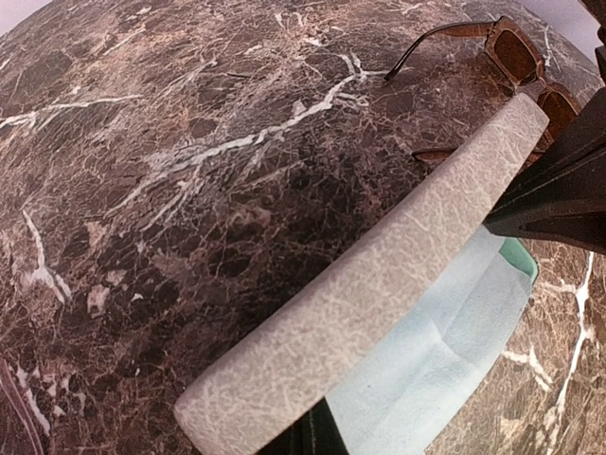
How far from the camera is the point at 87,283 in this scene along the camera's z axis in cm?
14.0

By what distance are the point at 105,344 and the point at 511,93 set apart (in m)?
0.341

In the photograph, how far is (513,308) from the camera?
0.147 meters

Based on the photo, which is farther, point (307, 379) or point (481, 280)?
point (481, 280)

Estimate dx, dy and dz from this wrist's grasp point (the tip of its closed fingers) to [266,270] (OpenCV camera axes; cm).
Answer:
(-1.6, -3.5, 5.8)

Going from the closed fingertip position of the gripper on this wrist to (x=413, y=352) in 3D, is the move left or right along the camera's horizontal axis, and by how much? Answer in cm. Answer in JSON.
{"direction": "right", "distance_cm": 5.1}

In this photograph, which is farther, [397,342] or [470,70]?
[470,70]

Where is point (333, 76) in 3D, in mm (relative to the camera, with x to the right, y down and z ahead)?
(27, -104, 204)

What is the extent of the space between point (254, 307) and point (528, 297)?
0.493 ft

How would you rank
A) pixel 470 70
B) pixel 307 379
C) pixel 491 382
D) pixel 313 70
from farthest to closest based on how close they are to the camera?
pixel 470 70 → pixel 313 70 → pixel 491 382 → pixel 307 379

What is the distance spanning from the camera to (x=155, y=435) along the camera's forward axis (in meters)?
0.116

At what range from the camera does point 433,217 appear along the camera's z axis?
0.072m

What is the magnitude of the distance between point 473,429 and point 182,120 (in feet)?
0.773

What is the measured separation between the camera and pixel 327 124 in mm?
186

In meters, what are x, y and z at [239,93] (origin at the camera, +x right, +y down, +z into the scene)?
(-0.035, -0.085, 0.192)

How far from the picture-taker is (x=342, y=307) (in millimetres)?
62

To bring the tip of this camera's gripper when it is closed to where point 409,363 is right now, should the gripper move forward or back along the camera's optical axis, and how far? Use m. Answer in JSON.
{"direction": "forward", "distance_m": 0.040}

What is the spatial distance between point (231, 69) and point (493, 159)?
0.179 metres

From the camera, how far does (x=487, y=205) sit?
7.7 cm

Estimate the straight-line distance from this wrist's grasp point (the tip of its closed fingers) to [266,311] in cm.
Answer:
5.6

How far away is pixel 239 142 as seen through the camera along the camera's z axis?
0.177 meters

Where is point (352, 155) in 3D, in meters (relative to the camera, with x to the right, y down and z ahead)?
(0.033, -0.041, 0.179)

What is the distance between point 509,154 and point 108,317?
0.177 metres

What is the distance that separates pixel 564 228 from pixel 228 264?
155 millimetres

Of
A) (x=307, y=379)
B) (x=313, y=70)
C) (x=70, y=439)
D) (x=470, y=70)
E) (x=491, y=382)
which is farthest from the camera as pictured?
(x=470, y=70)

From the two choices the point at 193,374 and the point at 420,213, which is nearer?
the point at 420,213

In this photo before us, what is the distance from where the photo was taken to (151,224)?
0.155 meters
